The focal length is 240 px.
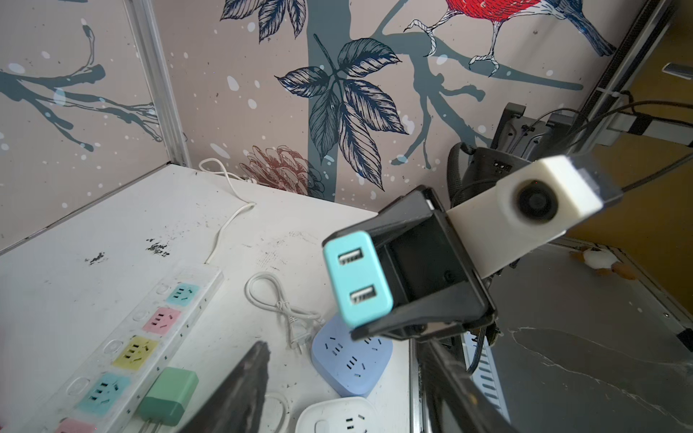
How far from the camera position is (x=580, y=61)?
457 mm

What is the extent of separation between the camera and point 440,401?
7.8 centimetres

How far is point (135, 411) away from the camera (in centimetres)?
27.7

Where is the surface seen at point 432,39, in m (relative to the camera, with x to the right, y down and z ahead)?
(0.171, -0.313, 0.475)

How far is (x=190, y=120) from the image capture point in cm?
70.6

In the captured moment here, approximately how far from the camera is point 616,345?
16.62 inches

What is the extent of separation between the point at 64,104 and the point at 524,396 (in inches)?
37.60

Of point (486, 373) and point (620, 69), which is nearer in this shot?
point (486, 373)

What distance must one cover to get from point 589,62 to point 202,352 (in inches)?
31.51

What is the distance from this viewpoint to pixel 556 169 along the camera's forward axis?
0.118 metres

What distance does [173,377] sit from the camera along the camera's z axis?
0.289 m

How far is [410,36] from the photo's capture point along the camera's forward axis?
479mm

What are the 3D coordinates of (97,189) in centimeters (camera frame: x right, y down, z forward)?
(-59.4, -4.9, 58.4)

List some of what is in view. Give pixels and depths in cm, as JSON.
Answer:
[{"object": "teal plug", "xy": [358, 279], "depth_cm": 11.6}]

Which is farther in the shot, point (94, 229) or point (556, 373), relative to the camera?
point (94, 229)

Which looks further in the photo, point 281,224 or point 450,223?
point 281,224

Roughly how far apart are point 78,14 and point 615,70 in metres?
1.036

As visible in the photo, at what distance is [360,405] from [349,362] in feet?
0.154
